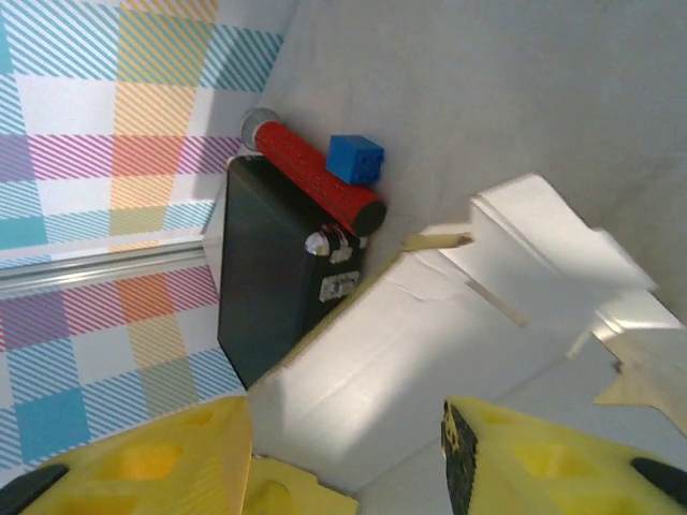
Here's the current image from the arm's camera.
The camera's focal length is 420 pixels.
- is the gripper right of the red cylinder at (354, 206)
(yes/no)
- no
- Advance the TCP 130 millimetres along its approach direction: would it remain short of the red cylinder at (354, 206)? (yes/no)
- yes
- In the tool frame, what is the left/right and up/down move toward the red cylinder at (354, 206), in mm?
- Move the gripper 11 millimetres right and 46 millimetres down.
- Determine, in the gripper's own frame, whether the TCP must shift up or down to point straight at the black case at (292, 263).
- In the gripper's own frame, the vertical direction toward the black case at (292, 263) is down.
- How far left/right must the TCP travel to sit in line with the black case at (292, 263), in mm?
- 46 millimetres left or so.
